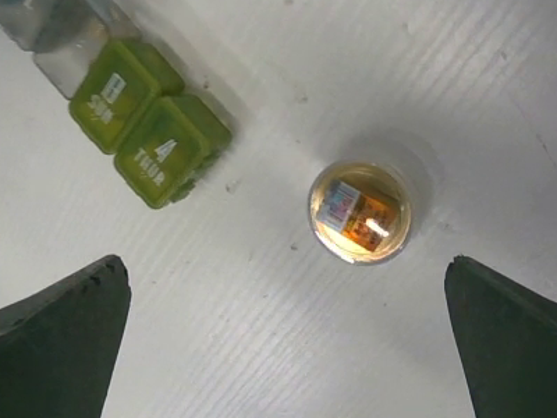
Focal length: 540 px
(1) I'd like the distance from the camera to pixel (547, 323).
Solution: Approximately 93 mm
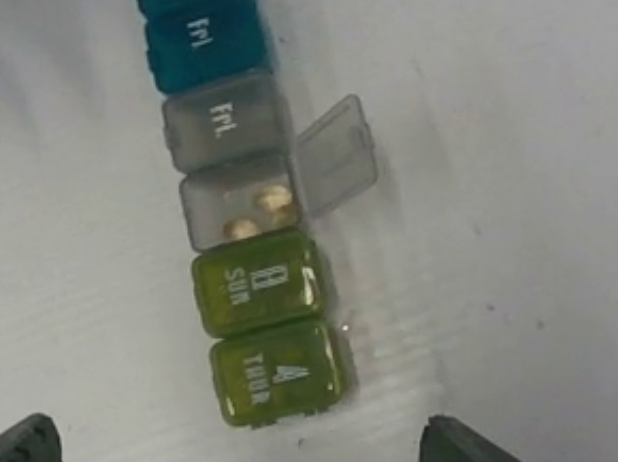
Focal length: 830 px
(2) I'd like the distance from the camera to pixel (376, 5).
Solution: Approximately 307 mm
